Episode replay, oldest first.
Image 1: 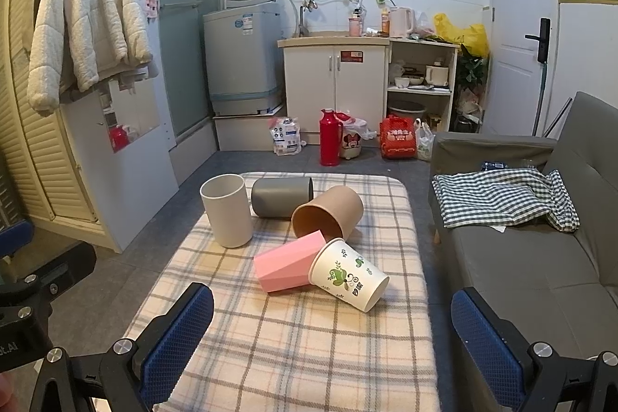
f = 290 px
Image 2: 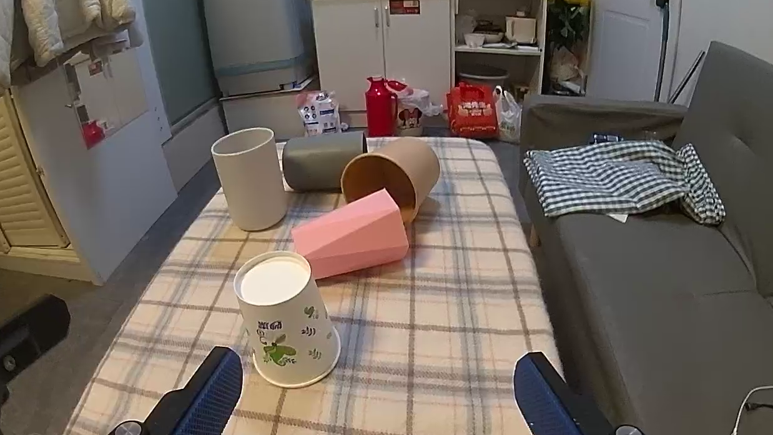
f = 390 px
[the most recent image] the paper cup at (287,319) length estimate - 4.0 inches
